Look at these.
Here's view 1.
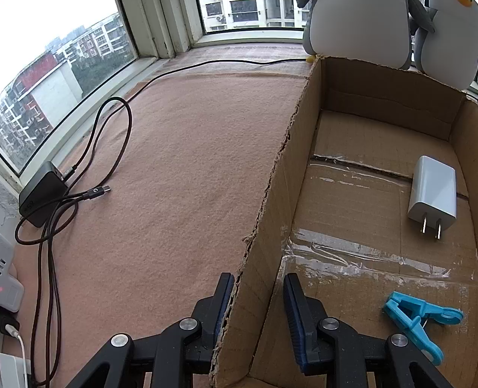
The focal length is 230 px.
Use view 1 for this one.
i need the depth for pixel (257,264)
8.9 centimeters

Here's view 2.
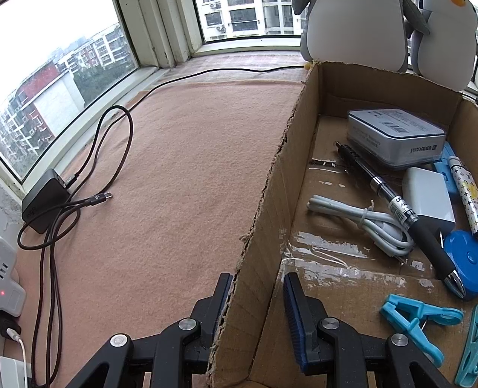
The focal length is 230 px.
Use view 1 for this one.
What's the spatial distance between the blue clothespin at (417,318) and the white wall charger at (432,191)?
8.6 centimeters

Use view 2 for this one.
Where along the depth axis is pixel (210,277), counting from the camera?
14.1 centimeters

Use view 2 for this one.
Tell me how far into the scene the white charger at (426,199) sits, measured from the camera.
11.5 centimeters

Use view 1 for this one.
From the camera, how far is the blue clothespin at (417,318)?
8.1 centimeters

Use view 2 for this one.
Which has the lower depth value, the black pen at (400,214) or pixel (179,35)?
the black pen at (400,214)

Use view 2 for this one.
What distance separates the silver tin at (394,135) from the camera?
13.0 centimeters

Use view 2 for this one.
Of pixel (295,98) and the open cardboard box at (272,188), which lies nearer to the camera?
the open cardboard box at (272,188)

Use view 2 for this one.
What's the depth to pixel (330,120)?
21.6 centimeters

